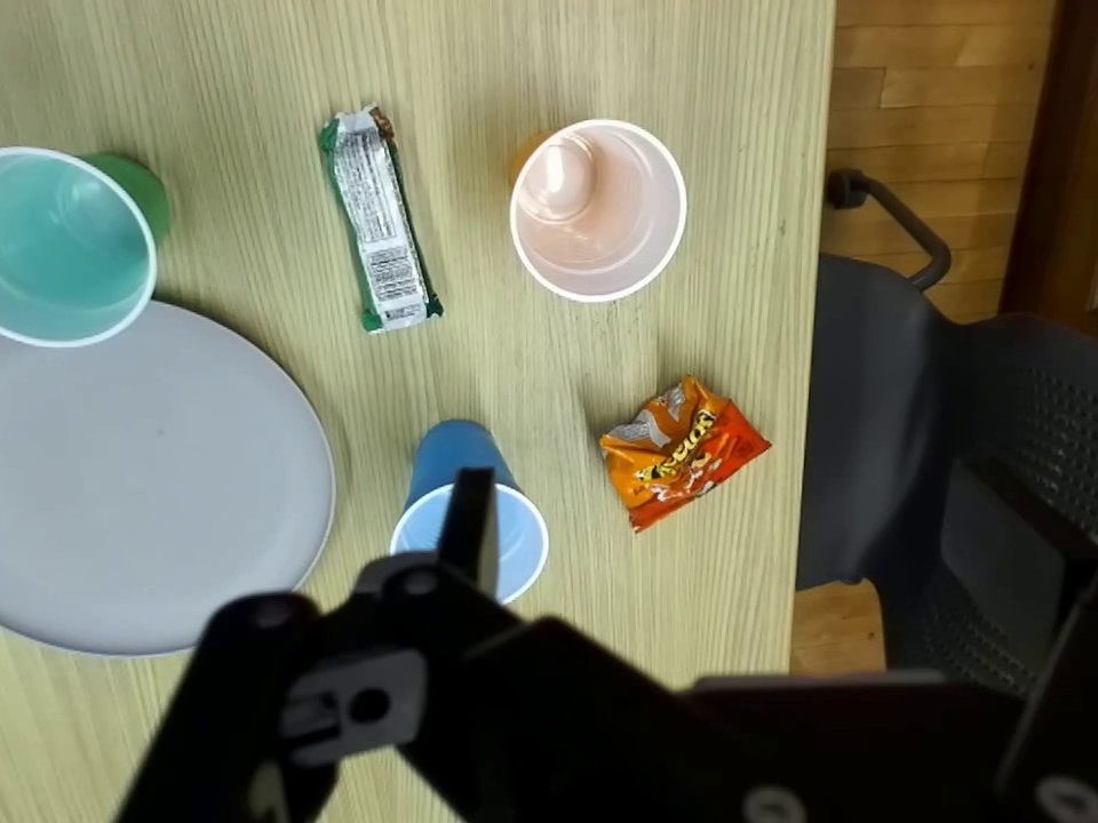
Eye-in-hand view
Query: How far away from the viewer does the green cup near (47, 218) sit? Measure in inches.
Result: About 17.9 in.
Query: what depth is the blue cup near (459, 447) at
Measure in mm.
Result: About 565 mm.
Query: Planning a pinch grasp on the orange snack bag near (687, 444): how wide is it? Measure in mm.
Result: About 104 mm.
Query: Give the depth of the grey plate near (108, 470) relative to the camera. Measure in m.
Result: About 0.553 m.
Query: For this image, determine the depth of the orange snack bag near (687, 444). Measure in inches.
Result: About 23.3 in.
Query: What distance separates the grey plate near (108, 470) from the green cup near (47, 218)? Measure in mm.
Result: About 175 mm.
